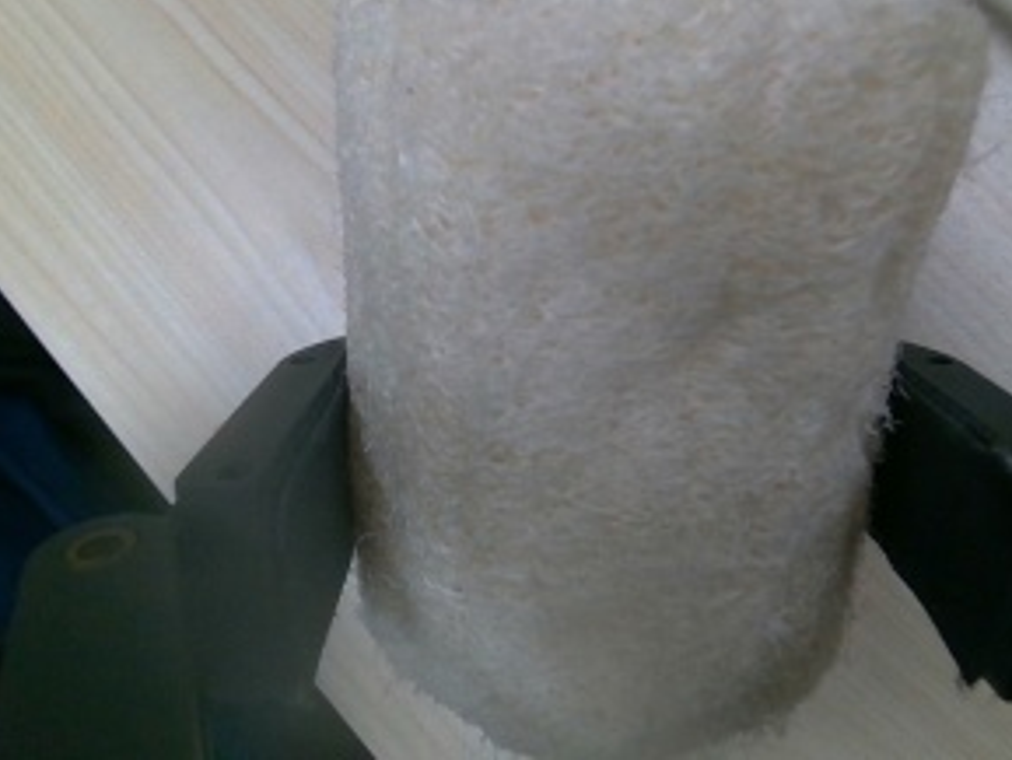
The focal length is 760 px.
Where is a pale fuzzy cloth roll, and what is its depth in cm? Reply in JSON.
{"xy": [653, 141], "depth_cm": 5.8}
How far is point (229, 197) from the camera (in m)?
0.159
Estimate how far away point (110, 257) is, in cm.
17.1
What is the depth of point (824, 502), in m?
0.072
